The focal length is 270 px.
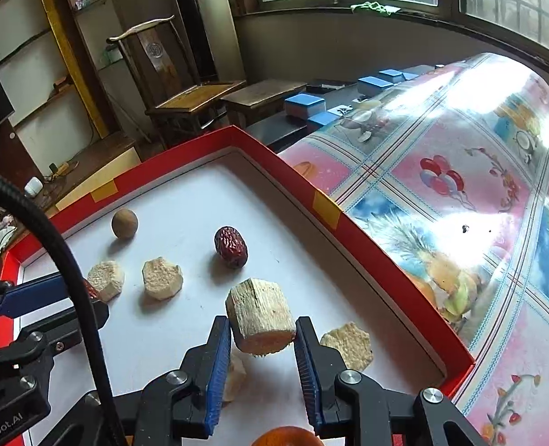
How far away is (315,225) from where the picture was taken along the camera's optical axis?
7.40 inches

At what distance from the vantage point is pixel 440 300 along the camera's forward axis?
0.475ft

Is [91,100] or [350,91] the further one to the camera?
[91,100]

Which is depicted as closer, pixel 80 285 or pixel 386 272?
pixel 80 285

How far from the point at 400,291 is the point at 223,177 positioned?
168 millimetres

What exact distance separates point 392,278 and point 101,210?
0.240 m

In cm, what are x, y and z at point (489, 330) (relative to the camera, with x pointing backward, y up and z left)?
(-12.3, -6.1, -13.7)

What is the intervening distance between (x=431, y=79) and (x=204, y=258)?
340 millimetres

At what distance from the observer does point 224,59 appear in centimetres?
151.9

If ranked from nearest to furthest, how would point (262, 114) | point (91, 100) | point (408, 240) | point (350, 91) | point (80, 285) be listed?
point (80, 285), point (408, 240), point (350, 91), point (262, 114), point (91, 100)

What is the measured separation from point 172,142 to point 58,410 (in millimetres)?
1554

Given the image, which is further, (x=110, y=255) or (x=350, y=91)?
(x=350, y=91)

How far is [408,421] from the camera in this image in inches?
2.31

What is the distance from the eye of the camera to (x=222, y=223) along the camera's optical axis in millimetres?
195

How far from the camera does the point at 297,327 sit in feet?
0.350

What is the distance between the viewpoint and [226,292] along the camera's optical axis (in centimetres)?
15.5

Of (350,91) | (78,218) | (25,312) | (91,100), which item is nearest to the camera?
(25,312)

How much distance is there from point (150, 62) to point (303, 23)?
0.871m

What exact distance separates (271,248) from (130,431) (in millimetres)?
136

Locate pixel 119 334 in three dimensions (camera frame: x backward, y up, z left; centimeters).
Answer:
(-13.8, -6.6, 9.4)

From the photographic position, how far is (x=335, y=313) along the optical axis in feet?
0.469

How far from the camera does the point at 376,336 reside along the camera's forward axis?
13.2cm

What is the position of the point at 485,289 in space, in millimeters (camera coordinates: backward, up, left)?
(-143, -40, -145)
